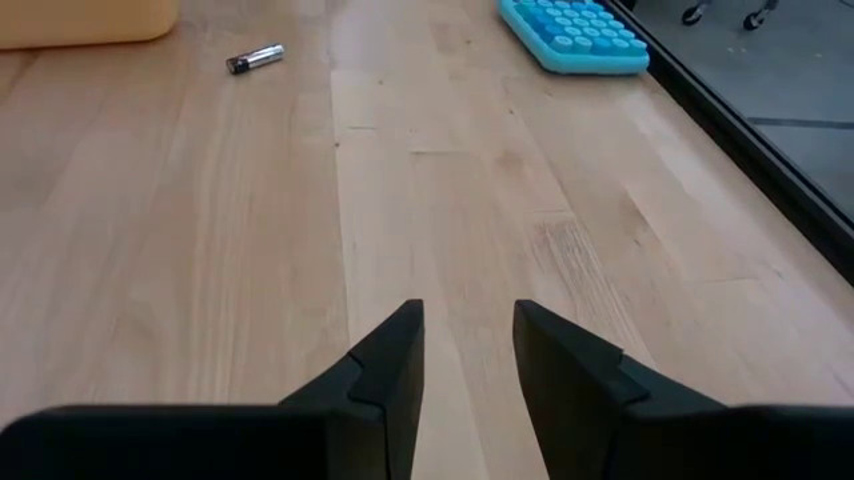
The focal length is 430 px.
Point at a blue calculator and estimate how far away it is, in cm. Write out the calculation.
Pixel: (579, 42)
Endpoints: (517, 35), (638, 39)
Apparent span = √((638 - 517)² + (39 - 35)²) = 121 px
Physical span ≈ 10.8 cm
Distance from the camera = focal length · physical span / apparent span = 430 · 10.8 / 121 = 38.4 cm
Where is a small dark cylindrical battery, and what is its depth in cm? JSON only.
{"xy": [264, 55], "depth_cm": 31.5}
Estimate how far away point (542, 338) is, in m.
0.084
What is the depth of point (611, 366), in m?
0.070
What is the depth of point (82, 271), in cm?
18.8
